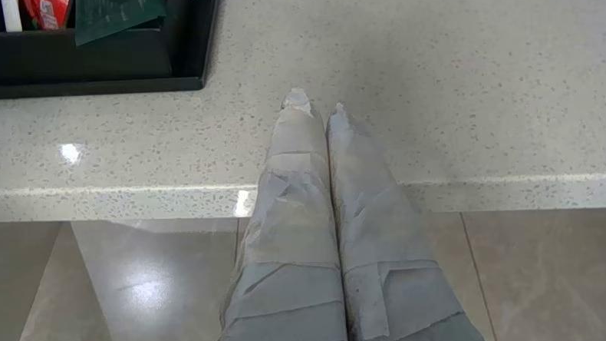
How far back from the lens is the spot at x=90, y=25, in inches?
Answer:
Approx. 14.6 inches
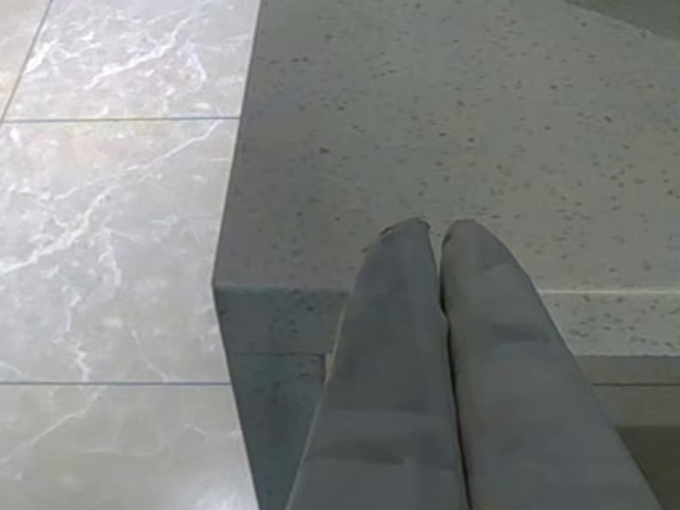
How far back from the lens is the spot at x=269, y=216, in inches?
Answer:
Approx. 15.9 inches
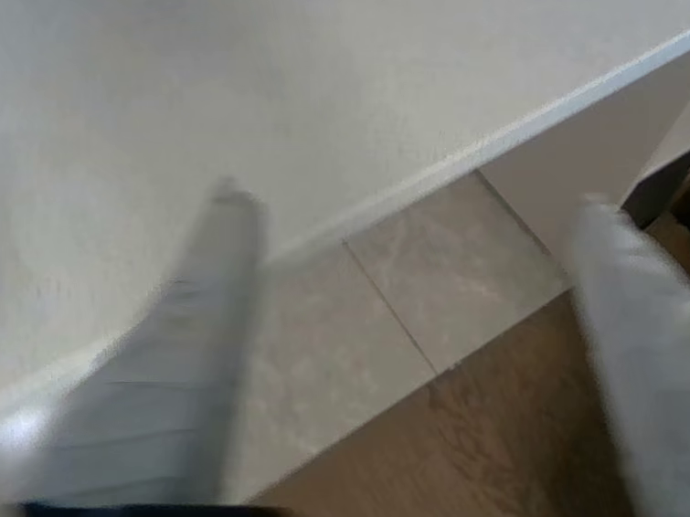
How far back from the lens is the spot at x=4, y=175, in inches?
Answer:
Approx. 19.6 inches
